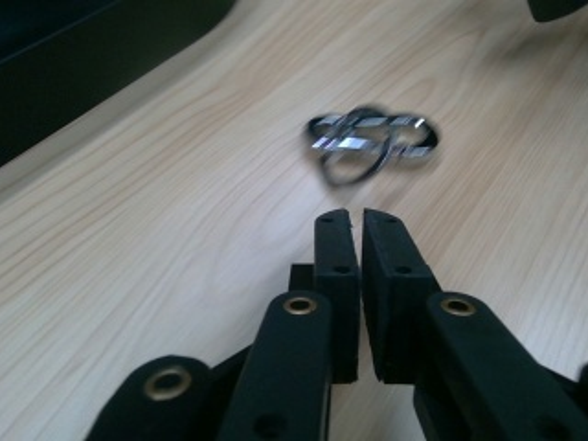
The surface at (204, 225) lies at roughly 13cm from the camera.
The depth of the surface at (339, 311) is 7cm.
Between the surface at (57, 221) and the surface at (333, 87), the one closer to the camera is the surface at (57, 221).
The nearer to the camera, of the surface at (581, 190) and the surface at (24, 33), is the surface at (581, 190).
The surface at (333, 87) and the surface at (24, 33) sit about 14cm from each other.
